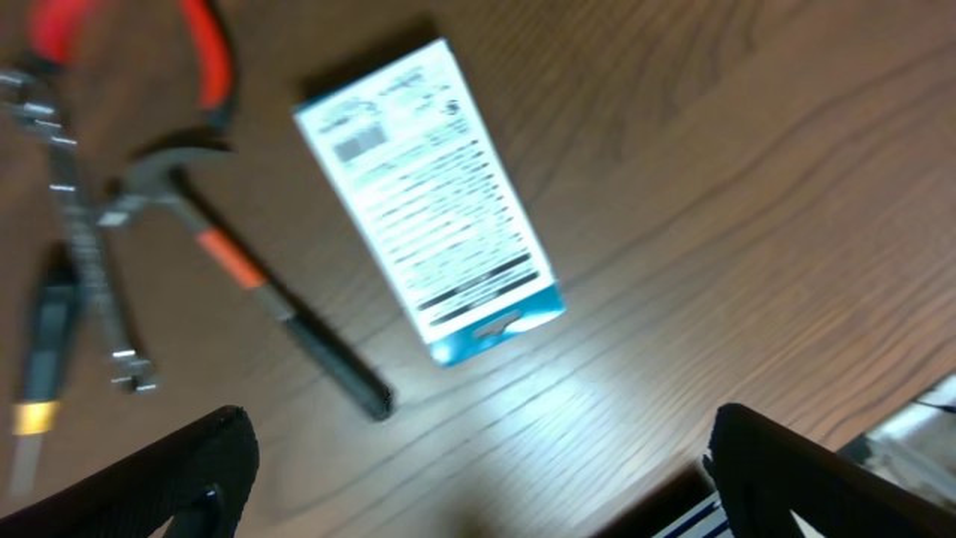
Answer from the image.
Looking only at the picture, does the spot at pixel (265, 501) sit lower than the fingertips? Yes.
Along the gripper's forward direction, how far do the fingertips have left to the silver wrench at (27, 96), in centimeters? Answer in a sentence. The silver wrench at (27, 96) lies ahead of the gripper tips, along the gripper axis, by 15.5cm.
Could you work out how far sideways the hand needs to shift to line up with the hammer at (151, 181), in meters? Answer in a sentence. Taken left-right from the claw, the hammer at (151, 181) is located 0.156m left.
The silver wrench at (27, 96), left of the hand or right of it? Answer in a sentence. To grasp the silver wrench at (27, 96), the jaws have to slide left.
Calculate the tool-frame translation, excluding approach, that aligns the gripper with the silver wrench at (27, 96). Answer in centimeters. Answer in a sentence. To center the silver wrench at (27, 96) on the tool axis, the gripper moves 20.2cm left and 5.1cm up.
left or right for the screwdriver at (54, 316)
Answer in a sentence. The side of the gripper that the screwdriver at (54, 316) is on is the left.
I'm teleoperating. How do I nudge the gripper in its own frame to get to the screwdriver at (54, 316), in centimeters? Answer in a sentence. Measured from the fingertips in the gripper's own frame, the screwdriver at (54, 316) lies 20.9cm left, 5.0cm down and 13.3cm forward.
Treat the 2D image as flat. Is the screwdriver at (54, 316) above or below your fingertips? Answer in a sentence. The screwdriver at (54, 316) appears above the fingertips in the 2D image.
